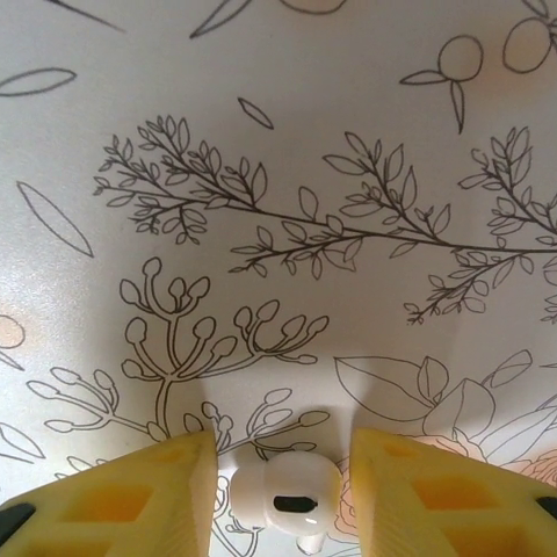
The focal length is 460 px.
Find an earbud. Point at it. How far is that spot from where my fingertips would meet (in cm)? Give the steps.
Where the fingertips would meet: at (284, 450), depth: about 9.3 cm
Earbud: at (289, 493), depth: about 9.3 cm
Ahead = object depth - fingertip depth = 9.3 - 9.3 = 0.0 cm
Right of the fingertips: about 0.1 cm
Down from the fingertips: about 0.9 cm
Total distance = sqrt(ahead^2 + right^2 + down^2) = sqrt(0.0^2 + 0.1^2 + 0.9^2) = 0.9 cm
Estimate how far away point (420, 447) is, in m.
0.08
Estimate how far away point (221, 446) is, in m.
0.09
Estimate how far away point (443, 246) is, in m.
0.07
